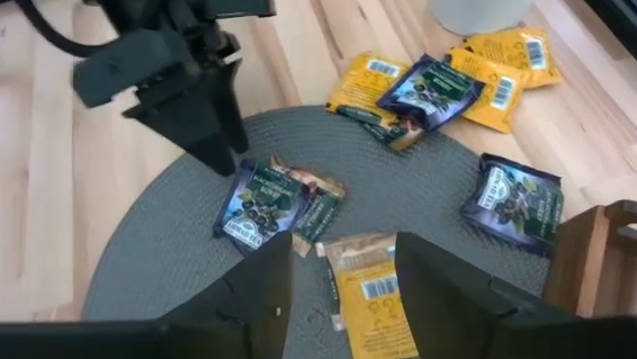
**Let me check the distance from the yellow packet at (367, 301) to the brown wooden tray at (620, 233). (Unit: cm)**
16.9

**Checking: how far is the point at (253, 45) from the point at (359, 306)? (Unit: cm)**
28.1

**Which has the lower depth value, the point at (253, 45) or the point at (359, 306)?**
point at (359, 306)

